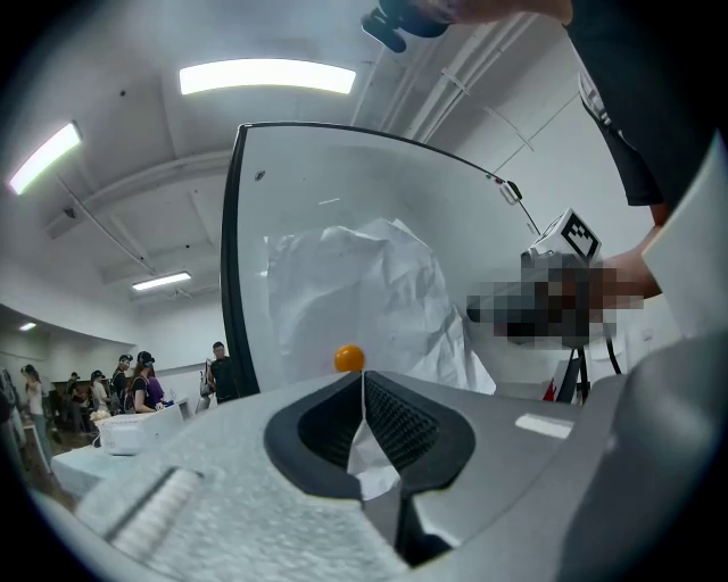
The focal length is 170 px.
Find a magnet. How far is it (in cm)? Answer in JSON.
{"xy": [350, 359], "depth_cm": 16.0}
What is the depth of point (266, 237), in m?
0.189
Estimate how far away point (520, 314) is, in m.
0.149
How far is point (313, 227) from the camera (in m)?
0.214
